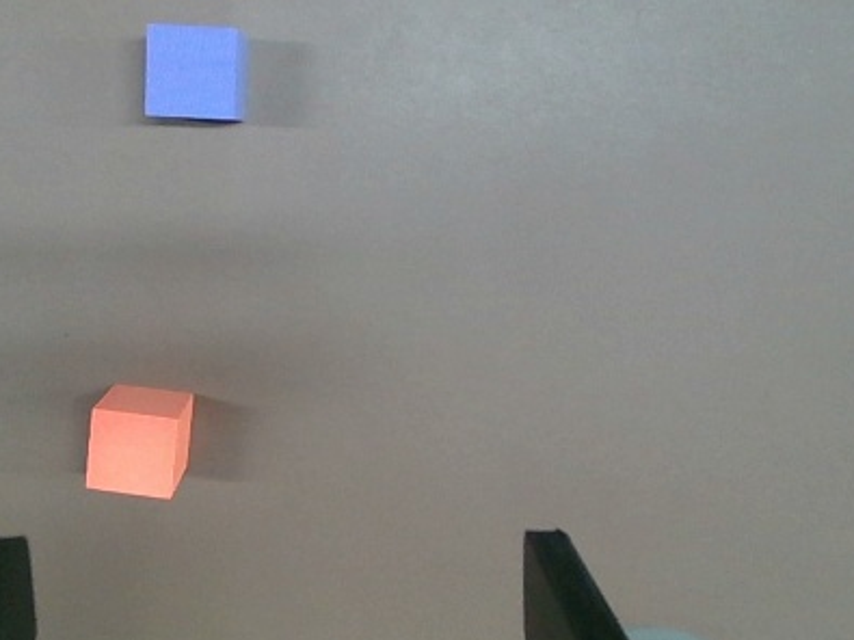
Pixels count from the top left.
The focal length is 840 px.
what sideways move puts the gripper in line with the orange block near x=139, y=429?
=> Left 12.1 cm.
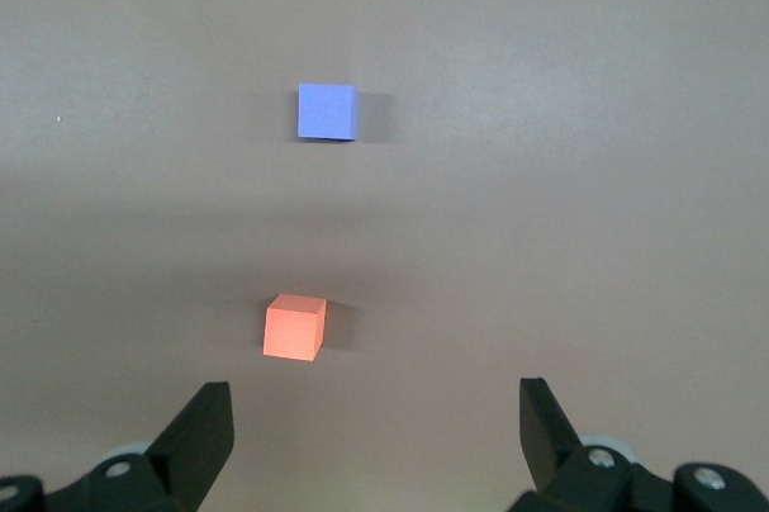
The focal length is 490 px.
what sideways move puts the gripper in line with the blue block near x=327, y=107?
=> Left 7.6 cm.
